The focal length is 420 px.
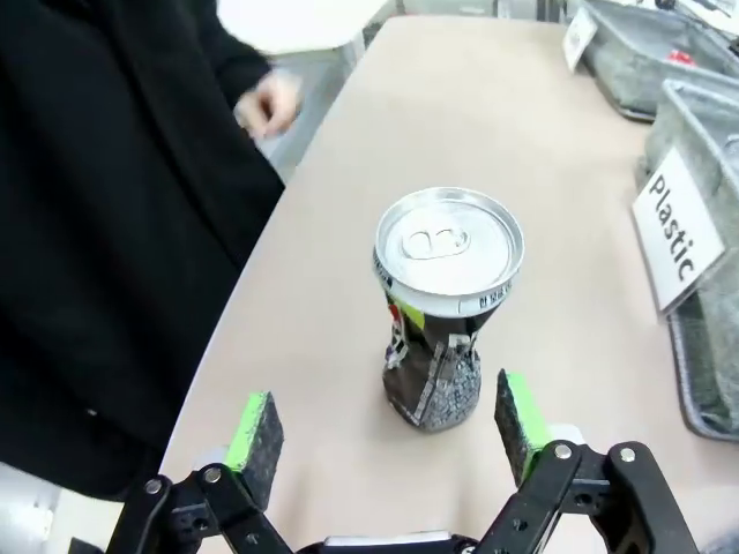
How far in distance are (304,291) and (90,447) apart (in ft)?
0.769

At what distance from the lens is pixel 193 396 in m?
0.266

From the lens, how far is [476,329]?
0.469 feet

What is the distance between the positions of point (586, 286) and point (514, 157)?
158mm

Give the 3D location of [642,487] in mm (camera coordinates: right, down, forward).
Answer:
(62, 47, 73)

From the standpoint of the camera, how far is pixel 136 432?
12.06 inches

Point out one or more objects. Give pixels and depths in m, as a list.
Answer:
- black can [445, 313]: 0.134 m

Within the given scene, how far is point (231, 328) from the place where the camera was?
297mm

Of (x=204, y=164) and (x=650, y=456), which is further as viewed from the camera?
(x=204, y=164)

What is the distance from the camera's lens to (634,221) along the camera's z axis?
0.305 metres

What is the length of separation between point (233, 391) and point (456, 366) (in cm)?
16.3

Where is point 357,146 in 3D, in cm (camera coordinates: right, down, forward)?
(-1.3, -14.2, 41.6)

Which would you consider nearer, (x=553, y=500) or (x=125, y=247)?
(x=553, y=500)

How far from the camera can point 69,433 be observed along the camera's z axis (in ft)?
0.864

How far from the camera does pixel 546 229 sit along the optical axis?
12.27 inches

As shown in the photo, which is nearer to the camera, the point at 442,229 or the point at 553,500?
the point at 553,500

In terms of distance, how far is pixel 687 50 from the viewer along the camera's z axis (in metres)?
0.470

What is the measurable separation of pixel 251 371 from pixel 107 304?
0.116m
